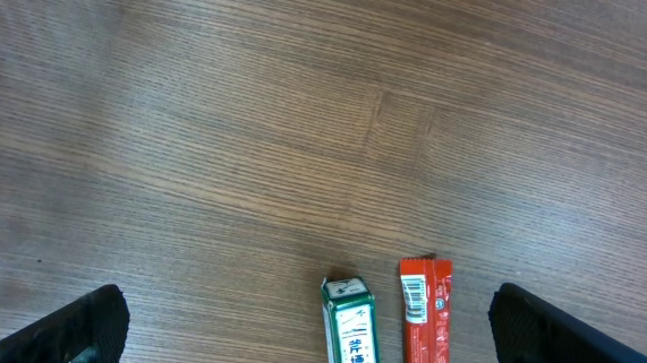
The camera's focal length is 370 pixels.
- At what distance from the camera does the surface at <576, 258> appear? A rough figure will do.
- 27 centimeters
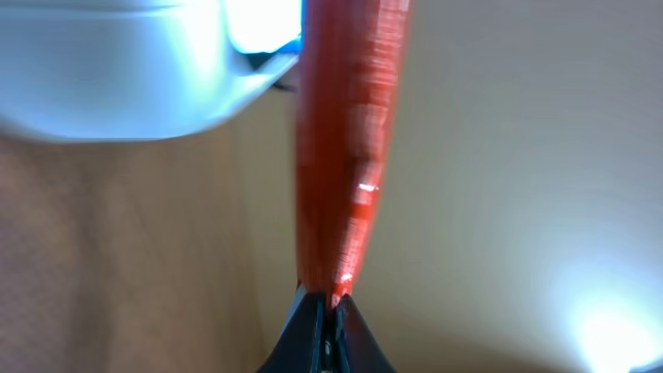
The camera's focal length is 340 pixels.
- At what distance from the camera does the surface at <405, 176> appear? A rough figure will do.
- 32 centimeters
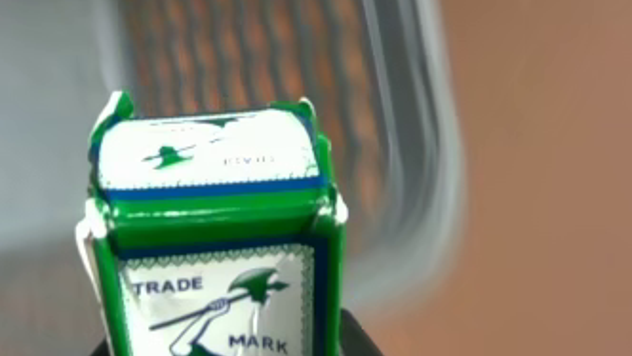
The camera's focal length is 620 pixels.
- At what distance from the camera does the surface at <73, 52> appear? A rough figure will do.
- 43 centimeters
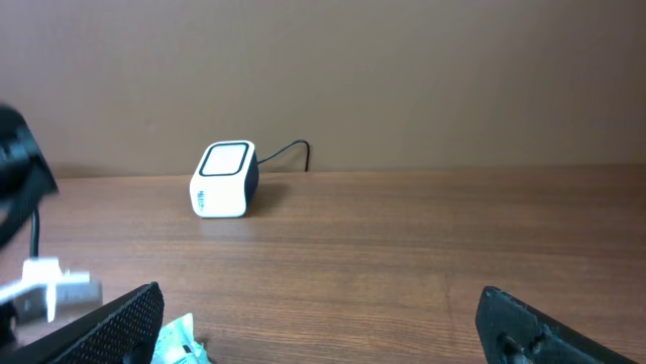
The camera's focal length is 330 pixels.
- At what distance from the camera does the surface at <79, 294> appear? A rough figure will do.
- 25 centimeters
